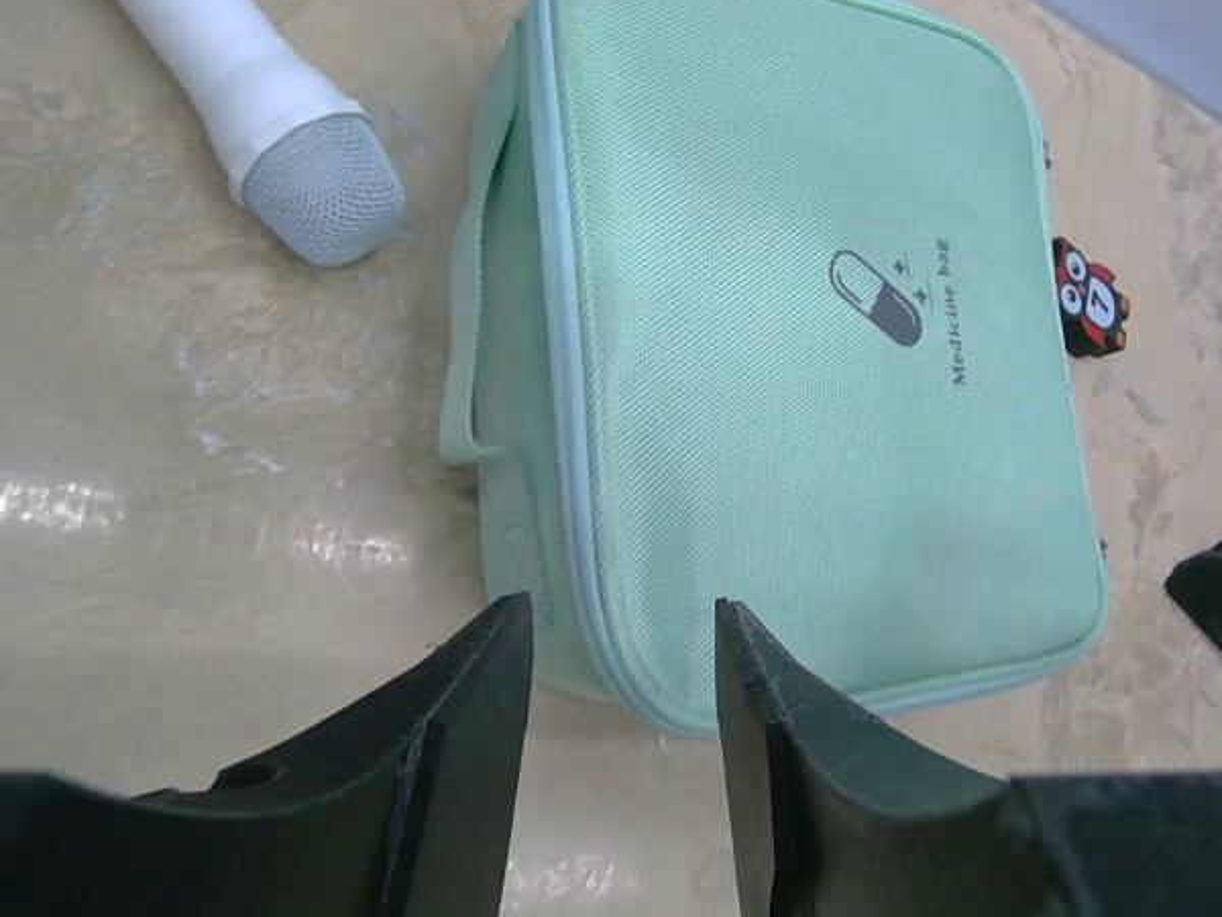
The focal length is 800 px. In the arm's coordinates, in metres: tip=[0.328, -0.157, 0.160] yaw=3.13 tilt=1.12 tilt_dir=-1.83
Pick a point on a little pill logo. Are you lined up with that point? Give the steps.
Little pill logo: pixel (852, 276)
Where the gripper would land if it went straight down: (443, 635)
Offset right in the image ≈ 0.096 m
Offset up in the image ≈ 0.110 m
Image right, in the arm's axes = (cos(yaw), sin(yaw)) = (cos(3.13), sin(3.13)) = (-1.000, 0.012)
Image up, in the arm's axes = (-sin(yaw), cos(yaw)) = (-0.012, -1.000)
Move = offset right · image right + offset up · image up = 0.096 · (-1.000, 0.012) + 0.110 · (-0.012, -1.000) = (-0.097, -0.109) m
Goal = tip + move = (0.328, -0.157) + (-0.097, -0.109) = (0.231, -0.266) m
Length of the move = √((-0.097)² + (-0.109)²) = 0.146 m
Lined up (within 0.02 m)? 0.146 ≥ 0.02, so no
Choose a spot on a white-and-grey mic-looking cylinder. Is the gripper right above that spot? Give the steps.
White-and-grey mic-looking cylinder: pixel (300, 151)
Where the gripper would land if it went straight down: (443, 635)
Offset right in the image ≈ -0.063 m
Offset up in the image ≈ 0.137 m
Image right, in the arm's axes = (cos(yaw), sin(yaw)) = (cos(3.13), sin(3.13)) = (-1.000, 0.012)
Image up, in the arm's axes = (-sin(yaw), cos(yaw)) = (-0.012, -1.000)
Move = offset right · image right + offset up · image up = -0.063 · (-1.000, 0.012) + 0.137 · (-0.012, -1.000) = (0.061, -0.138) m
Goal = tip + move = (0.328, -0.157) + (0.061, -0.138) = (0.389, -0.295) m
Length of the move = √(0.061² + (-0.138)²) = 0.151 m
Lined up (within 0.02 m)? 0.151 ≥ 0.02, so no
